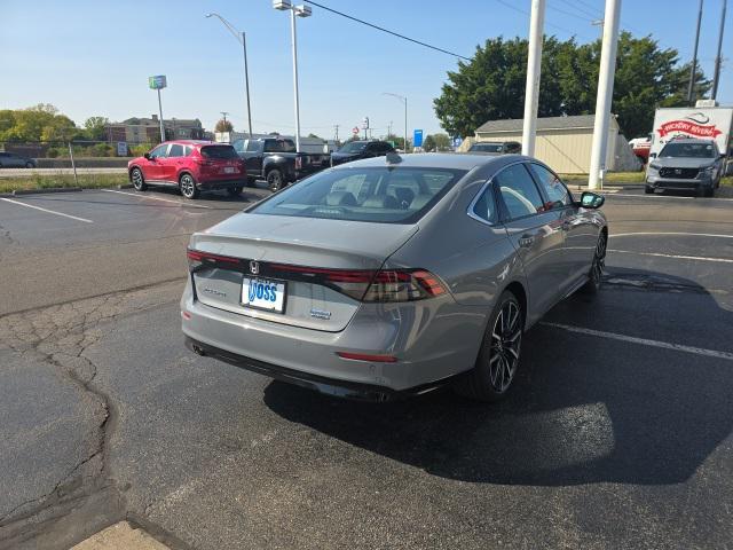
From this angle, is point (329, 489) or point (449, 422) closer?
point (329, 489)

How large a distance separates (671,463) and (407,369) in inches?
60.0

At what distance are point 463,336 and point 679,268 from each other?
5779 mm

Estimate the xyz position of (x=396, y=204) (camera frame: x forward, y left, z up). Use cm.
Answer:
(346, -19, 45)

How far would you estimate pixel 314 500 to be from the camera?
265cm

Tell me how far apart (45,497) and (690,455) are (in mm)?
3353

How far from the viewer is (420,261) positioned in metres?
2.82

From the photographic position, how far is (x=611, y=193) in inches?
781

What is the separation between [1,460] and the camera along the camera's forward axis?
297 cm

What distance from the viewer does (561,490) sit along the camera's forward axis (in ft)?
8.84

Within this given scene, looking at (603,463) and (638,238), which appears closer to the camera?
(603,463)

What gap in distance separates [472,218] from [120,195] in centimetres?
1685

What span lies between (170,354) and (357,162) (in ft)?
7.22

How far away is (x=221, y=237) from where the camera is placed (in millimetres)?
3268

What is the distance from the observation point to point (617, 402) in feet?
11.8

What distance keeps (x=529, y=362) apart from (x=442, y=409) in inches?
43.1

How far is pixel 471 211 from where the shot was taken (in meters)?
3.42

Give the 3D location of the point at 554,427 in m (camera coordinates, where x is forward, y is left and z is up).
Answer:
(3.28, -1.13, -0.92)

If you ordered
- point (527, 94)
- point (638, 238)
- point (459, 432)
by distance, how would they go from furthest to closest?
point (527, 94)
point (638, 238)
point (459, 432)

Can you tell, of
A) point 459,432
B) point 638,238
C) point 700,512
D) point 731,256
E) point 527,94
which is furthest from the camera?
point 527,94

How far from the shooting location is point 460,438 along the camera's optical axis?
10.4 ft

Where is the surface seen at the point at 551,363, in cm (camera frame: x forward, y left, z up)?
(425, -144, -69)

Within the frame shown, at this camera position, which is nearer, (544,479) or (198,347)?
(544,479)
